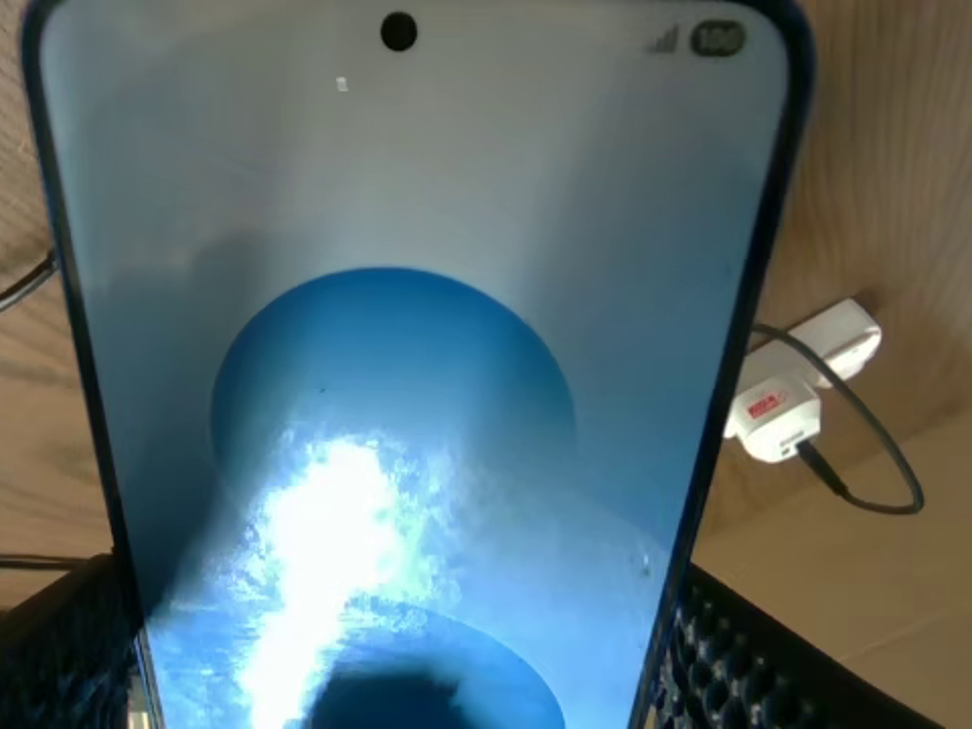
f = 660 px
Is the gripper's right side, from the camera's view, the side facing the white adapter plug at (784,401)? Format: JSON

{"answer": "yes"}

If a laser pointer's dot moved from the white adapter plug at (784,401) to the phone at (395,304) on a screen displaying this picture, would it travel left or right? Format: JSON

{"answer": "left"}

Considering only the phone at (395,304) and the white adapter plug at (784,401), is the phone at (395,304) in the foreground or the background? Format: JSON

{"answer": "the foreground"}

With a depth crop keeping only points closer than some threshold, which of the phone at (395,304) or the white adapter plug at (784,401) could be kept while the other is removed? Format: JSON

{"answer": "the phone"}

